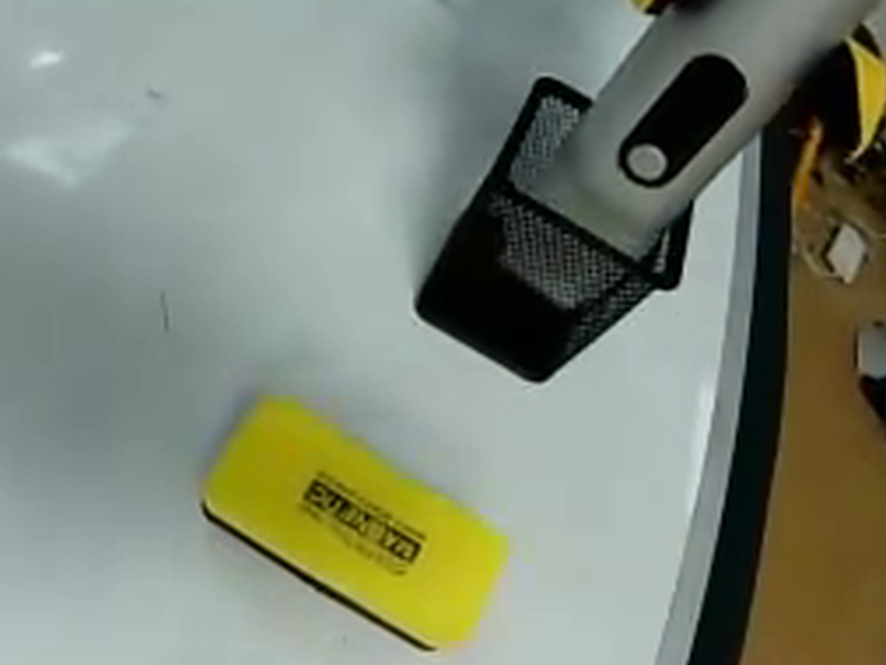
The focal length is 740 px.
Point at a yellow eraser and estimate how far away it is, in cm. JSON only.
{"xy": [295, 488], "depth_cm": 25.8}
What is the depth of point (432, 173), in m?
0.370
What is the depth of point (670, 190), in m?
0.229
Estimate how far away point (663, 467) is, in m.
0.334
